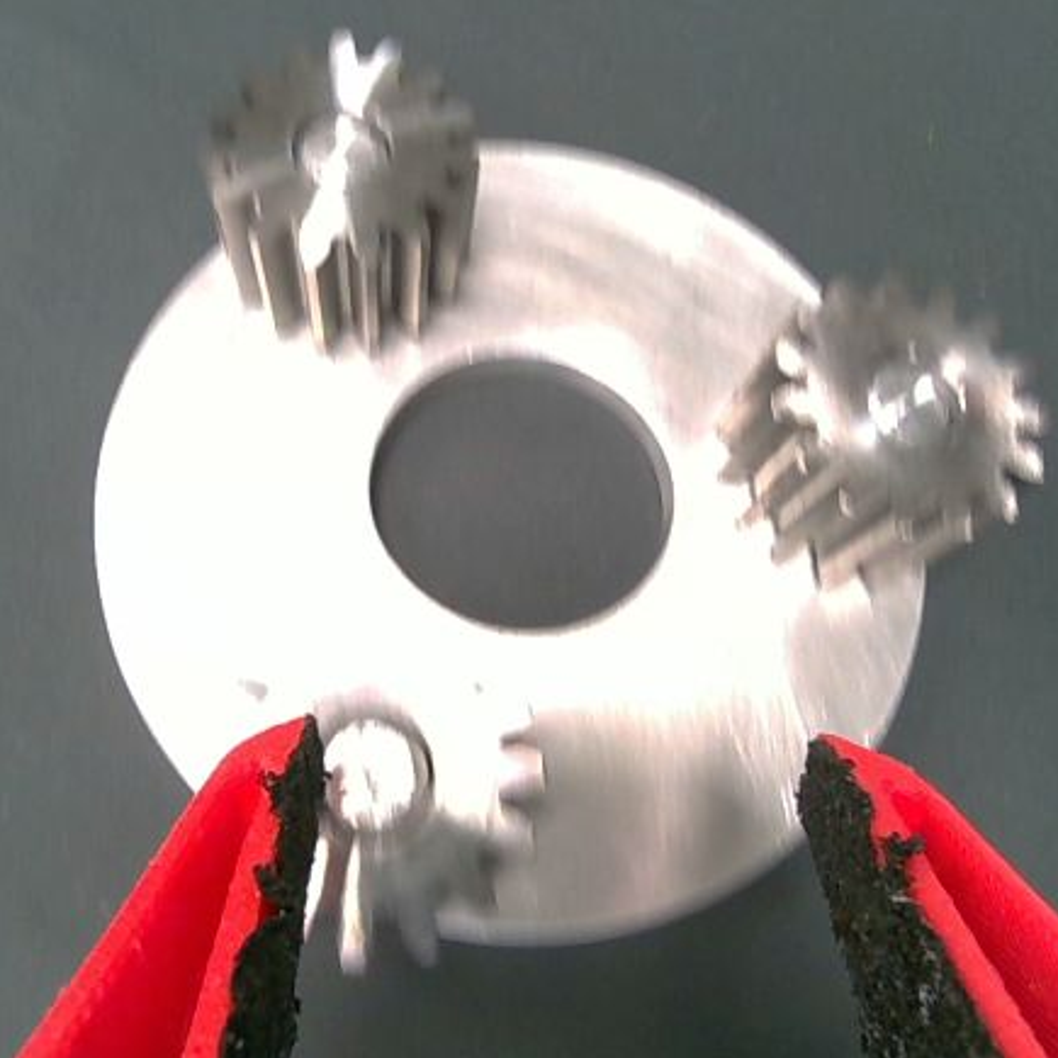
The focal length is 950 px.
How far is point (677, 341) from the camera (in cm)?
16.6
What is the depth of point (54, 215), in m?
0.171
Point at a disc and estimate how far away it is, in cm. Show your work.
Pixel: (256, 599)
Edge pixels: (413, 341), (647, 923)
Size in pixels = sqrt((647 - 413)^2 + (923 - 341)^2) = 627 px
Real size: about 9.9 cm
Depth = focal length * real size / size in pixels = 950 * 9.9 / 627 = 15.0 cm
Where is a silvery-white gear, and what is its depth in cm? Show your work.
Pixel: (344, 161)
Edge pixels: (318, 341), (359, 54)
Size in pixels = sqrt((359 - 318)^2 + (341 - 54)^2) = 290 px
Real size: about 4.4 cm
Depth = focal length * real size / size in pixels = 950 * 4.4 / 290 = 14.4 cm
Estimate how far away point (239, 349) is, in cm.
15.9
